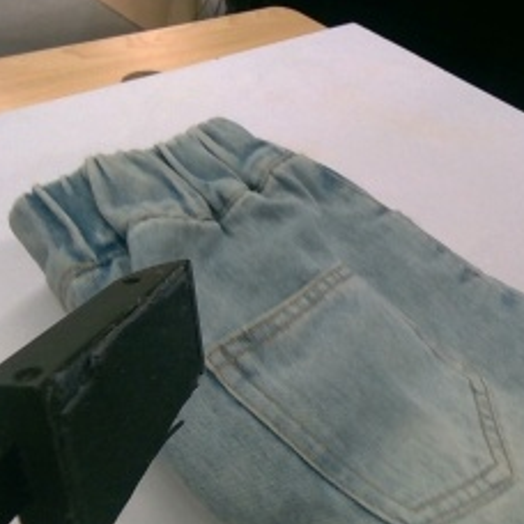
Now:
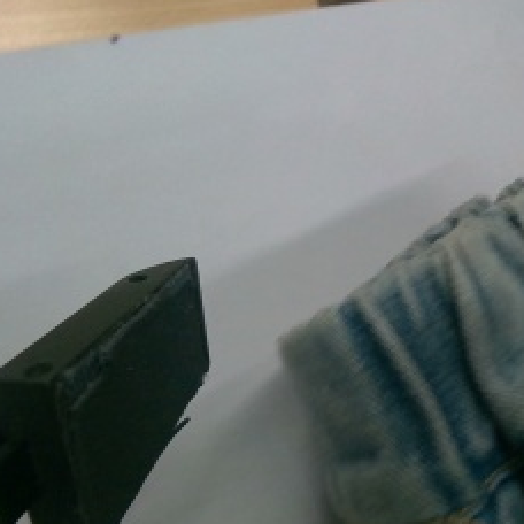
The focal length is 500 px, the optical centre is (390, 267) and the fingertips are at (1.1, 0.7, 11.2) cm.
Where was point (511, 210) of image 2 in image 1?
[158, 148]
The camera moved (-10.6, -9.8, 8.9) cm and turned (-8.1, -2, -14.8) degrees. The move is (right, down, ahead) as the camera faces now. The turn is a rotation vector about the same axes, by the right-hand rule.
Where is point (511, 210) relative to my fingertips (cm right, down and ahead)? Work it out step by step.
In image 1: (158, 148)
Lens distortion: small
Corrected for the turn = (158, 148) rotated by (8.1, 2, 14.8) degrees = (216, 17)
Parallax in x = 216 - 511 = -295 px
Pixels from centre = 216 - 390 = -174 px
Depth = (focal length · move right - pixels from centre · move ahead) / parallax = (500 · (-10.6) - (-174) · 8.9) / (-295) = (-5300 - (-1548.6)) / (-295) = -3751.4 / (-295) = 12.7 cm
Right of the camera = (x - centre x) · depth / focal length = (511 - 390) · 12.7 / 500 = 3.1 cm
Down from the camera = (y - centre y) · depth / focal length = (210 - 267) · 12.7 / 500 = -1.4 cm
From the fingertips = (right, down, depth) - fingertips = (3.1, -1.4, 12.7) - (1.1, 0.7, 11.2) = (2.0, -2.1, 1.5) cm
Between the fingers? no
